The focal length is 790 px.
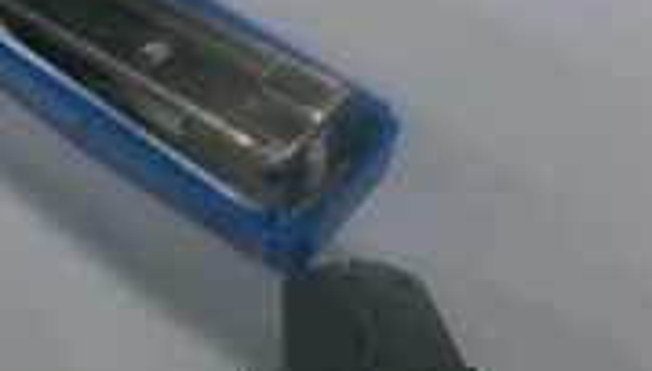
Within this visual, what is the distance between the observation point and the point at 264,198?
0.308 feet

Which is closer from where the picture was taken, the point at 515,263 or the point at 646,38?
the point at 515,263

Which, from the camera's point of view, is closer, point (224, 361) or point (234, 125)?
point (234, 125)

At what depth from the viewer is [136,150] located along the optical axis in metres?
0.099

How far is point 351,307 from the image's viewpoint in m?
0.090

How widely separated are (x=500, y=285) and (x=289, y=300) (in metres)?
0.048

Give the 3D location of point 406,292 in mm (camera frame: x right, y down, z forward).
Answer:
(9, 13, 94)

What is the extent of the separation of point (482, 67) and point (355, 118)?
0.059m

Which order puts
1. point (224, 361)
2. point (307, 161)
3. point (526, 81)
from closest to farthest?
1. point (307, 161)
2. point (224, 361)
3. point (526, 81)

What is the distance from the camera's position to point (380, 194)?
0.135 meters

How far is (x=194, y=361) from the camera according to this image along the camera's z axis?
4.66 inches

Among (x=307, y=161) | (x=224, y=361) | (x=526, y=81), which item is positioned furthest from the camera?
(x=526, y=81)

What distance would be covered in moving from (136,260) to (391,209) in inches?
1.69

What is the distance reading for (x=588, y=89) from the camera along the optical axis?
14.8 cm

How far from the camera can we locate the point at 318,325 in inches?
3.40

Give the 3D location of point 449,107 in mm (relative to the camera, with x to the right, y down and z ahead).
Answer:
(22, -13, 145)

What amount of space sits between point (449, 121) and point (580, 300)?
0.038 metres

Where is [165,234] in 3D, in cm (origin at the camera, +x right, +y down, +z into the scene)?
(-2.6, 0.8, 12.9)

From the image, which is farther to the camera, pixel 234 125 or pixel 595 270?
pixel 595 270

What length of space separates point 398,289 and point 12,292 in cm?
6.5

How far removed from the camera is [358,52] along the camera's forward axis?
15.0 centimetres

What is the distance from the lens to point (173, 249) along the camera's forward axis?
128 millimetres
